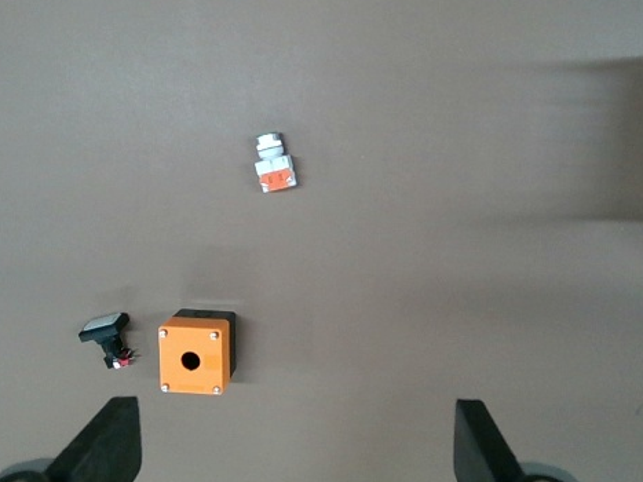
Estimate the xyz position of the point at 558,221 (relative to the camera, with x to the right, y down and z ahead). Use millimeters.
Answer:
(265, -22, 590)

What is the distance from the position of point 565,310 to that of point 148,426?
530 mm

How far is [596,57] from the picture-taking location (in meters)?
0.55

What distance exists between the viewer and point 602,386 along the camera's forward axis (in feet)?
2.04

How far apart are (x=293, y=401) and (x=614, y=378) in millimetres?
381

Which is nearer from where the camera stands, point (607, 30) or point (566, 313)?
point (607, 30)

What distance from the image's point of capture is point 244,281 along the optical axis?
0.64 m

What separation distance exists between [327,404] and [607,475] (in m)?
0.35

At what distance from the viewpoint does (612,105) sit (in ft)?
1.84

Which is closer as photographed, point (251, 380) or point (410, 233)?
point (410, 233)

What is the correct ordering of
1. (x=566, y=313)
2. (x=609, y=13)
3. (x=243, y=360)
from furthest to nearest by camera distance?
(x=243, y=360) → (x=566, y=313) → (x=609, y=13)

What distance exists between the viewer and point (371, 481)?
26.45 inches

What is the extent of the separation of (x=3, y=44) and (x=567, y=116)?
2.106ft

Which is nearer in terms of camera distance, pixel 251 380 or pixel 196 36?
pixel 196 36

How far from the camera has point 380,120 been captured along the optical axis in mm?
588

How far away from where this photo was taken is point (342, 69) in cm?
58.2

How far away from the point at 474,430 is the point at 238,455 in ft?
2.01

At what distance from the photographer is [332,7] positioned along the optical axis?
571 millimetres

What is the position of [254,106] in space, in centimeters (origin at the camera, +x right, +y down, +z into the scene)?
(-7.6, -15.1, 59.8)

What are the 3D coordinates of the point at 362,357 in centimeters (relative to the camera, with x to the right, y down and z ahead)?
(4.9, 13.9, 64.1)

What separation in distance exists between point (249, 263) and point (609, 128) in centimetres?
42.8

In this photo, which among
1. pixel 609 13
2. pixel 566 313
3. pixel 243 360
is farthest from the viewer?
pixel 243 360

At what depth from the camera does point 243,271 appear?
2.086ft
